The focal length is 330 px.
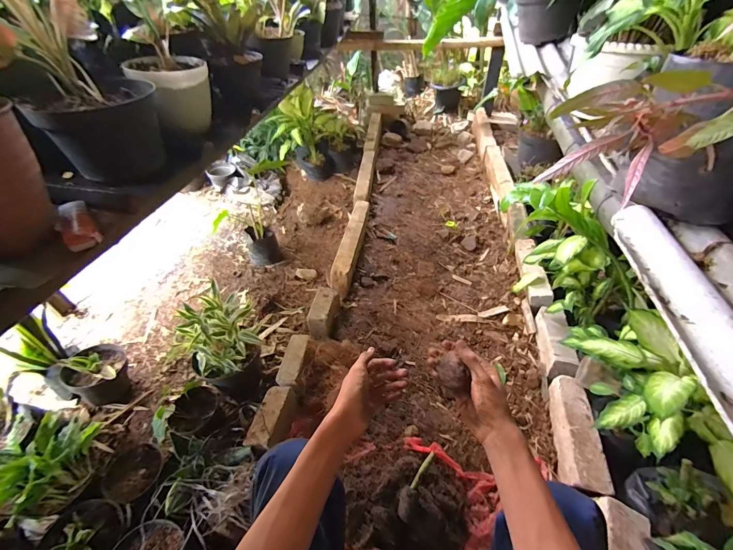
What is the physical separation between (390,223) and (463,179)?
2.092 ft

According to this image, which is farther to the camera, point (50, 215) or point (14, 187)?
point (50, 215)

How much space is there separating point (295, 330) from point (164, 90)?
0.871 metres

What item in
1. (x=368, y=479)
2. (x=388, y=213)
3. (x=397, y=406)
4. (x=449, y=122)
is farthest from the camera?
(x=449, y=122)

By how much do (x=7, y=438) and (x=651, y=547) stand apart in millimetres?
1552

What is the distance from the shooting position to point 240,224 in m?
1.844

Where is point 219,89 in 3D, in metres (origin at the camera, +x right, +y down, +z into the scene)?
(-0.461, -0.584, 1.047)

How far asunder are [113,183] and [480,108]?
2301 mm

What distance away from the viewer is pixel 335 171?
224.7cm

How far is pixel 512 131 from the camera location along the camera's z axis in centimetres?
236.4

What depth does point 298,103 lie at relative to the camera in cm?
191.4

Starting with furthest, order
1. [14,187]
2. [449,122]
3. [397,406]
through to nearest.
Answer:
1. [449,122]
2. [397,406]
3. [14,187]

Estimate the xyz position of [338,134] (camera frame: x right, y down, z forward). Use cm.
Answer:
(-18.2, -92.9, 219.7)

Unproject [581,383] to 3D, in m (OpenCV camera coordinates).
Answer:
(0.599, 0.303, 0.927)

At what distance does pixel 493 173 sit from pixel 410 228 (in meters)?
0.603

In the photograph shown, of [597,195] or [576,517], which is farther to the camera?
[597,195]

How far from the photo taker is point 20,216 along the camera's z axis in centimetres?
50.7

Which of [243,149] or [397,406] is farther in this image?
[243,149]

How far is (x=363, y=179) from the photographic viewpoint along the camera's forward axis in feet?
6.128

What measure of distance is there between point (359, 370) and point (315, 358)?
61.9 centimetres

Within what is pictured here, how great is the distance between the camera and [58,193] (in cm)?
59.2

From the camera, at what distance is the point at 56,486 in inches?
31.94

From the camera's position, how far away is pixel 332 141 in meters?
2.161
